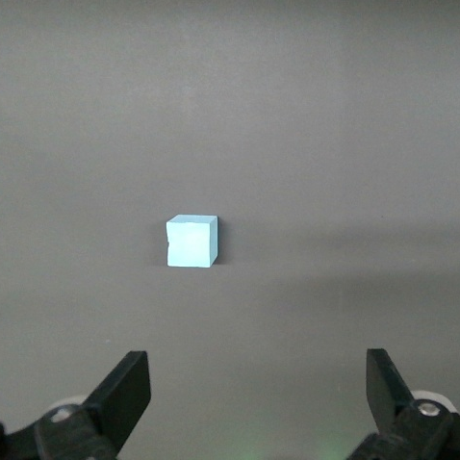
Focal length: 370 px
What's the camera depth reading for the blue block?

Roughly 499 millimetres from the viewpoint.

In tool terms, how much left/right and up/down until the tool tip points at the blue block?

Correction is 113 millimetres left and 22 millimetres up.

